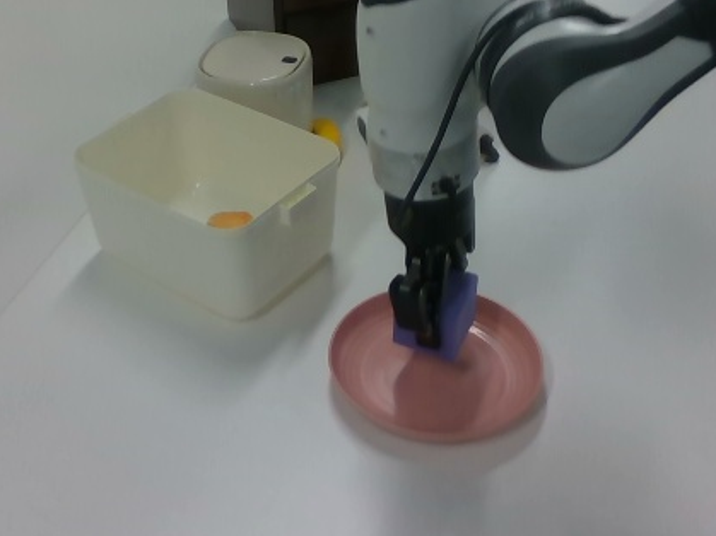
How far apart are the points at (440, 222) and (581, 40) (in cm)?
20.7
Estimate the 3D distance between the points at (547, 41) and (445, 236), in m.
0.21
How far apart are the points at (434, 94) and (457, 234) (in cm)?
14.4
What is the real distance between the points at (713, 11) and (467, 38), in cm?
16.4
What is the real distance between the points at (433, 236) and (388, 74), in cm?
16.0
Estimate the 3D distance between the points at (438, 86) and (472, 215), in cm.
14.9
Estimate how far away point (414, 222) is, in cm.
84.3
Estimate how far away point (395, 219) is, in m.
0.86
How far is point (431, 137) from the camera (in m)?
0.78
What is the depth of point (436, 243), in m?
0.85
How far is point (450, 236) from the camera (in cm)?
84.9
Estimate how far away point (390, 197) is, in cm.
84.7
